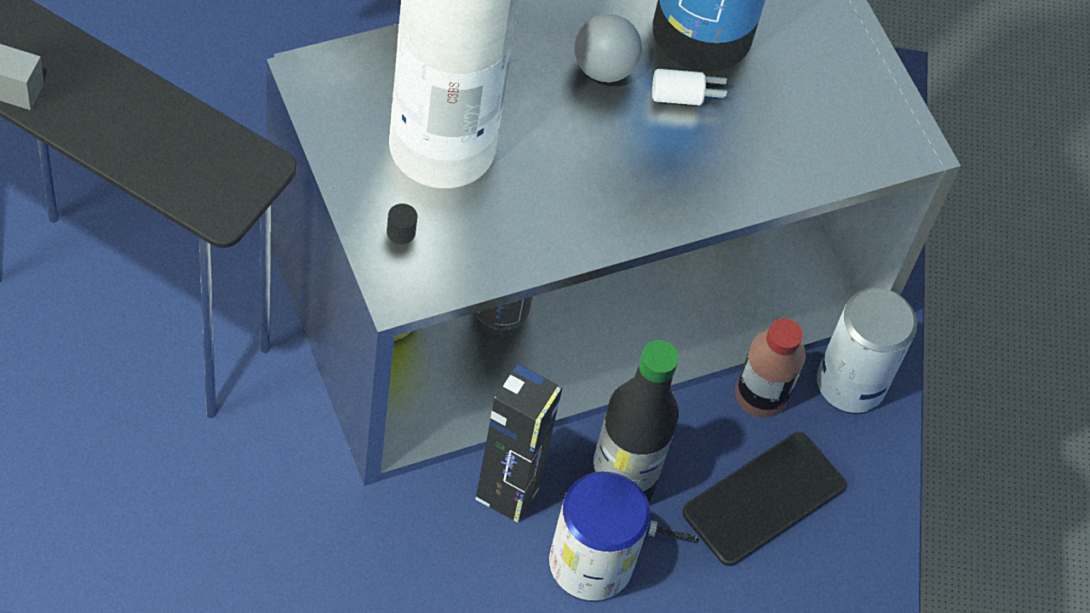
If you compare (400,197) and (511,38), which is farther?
(400,197)

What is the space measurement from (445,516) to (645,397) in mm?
242

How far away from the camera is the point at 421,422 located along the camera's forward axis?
2023 millimetres

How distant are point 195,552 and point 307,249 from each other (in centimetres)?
27.8

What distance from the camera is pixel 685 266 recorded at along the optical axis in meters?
2.139

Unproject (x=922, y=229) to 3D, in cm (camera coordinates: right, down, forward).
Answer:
(33.1, -6.8, 199.2)

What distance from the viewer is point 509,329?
81.81 inches

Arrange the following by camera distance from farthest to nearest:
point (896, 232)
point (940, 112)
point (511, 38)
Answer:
point (940, 112)
point (896, 232)
point (511, 38)

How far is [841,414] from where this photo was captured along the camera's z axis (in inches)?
82.34

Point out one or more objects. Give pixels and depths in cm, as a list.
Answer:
- bottle [771,369]: 201.1 cm

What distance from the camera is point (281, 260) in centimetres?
208.3

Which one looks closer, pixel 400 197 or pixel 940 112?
pixel 400 197

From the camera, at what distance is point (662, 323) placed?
82.83 inches

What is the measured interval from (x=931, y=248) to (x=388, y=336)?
1.396m

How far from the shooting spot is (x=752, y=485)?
2.034 metres

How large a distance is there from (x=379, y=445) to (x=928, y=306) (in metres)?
1.220

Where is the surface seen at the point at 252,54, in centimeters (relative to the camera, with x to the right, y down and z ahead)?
(-28.7, -24.8, 222.9)

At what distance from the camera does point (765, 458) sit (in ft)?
6.725
